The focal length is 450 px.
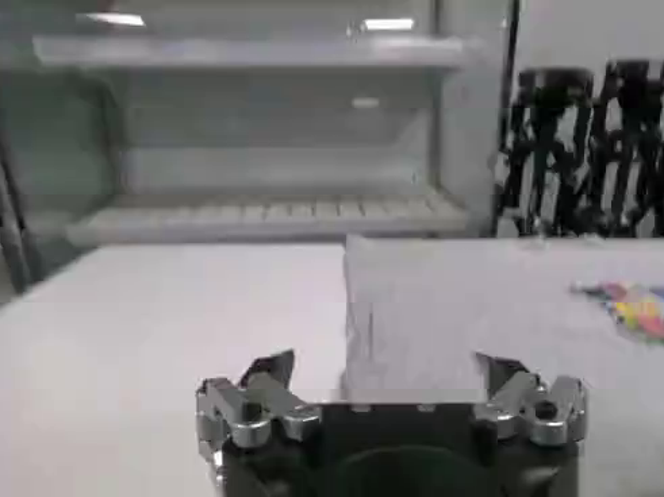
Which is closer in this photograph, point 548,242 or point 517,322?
point 517,322

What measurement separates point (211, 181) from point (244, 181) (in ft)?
0.312

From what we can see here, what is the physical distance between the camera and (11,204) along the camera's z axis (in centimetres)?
89.4

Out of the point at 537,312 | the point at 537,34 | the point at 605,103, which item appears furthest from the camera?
the point at 537,34

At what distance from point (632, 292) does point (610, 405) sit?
239 mm

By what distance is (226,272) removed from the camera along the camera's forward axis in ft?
1.939

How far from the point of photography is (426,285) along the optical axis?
1.752 ft

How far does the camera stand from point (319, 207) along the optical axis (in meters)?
1.134

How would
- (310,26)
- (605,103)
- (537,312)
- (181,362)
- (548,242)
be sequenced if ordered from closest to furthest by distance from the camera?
(181,362) → (537,312) → (548,242) → (605,103) → (310,26)

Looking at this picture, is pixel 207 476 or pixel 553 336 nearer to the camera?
pixel 207 476

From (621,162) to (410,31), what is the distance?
70.4cm

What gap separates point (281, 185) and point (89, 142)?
1.666 feet

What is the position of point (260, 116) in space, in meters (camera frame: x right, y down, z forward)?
(-0.205, -0.380, 1.307)

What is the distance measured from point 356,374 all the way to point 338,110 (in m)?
1.071

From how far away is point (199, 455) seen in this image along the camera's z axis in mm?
295

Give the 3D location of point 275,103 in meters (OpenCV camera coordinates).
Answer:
(-0.162, -0.417, 1.297)

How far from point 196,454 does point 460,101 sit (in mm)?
1021

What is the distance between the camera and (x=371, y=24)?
1286 millimetres

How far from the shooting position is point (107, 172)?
1267 millimetres

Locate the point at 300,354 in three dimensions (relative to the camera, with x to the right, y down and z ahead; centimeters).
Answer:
(-2.8, 9.6, 40.5)

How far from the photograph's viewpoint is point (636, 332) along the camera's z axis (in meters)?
0.416

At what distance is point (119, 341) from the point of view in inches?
17.10

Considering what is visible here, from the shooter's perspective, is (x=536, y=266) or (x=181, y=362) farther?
(x=536, y=266)
